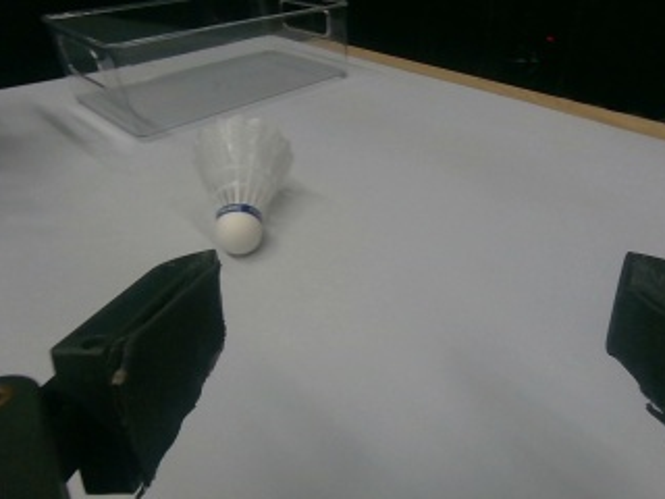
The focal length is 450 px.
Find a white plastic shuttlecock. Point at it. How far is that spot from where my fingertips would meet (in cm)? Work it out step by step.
Where the fingertips would meet: pixel (404, 275), depth ≈ 11.2 cm
White plastic shuttlecock: pixel (242, 148), depth ≈ 27.3 cm
Forward = object depth - fingertip depth = 27.3 - 11.2 = 16.1 cm
Right of the fingertips ≈ -8.6 cm
Down from the fingertips ≈ -6.7 cm
Total distance = √(forward² + right² + down²) = √(16.1² + (-8.6)² + (-6.7)²) = 19.4 cm
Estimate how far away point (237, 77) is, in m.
0.435
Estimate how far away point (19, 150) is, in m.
0.368
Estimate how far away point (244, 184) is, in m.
0.264
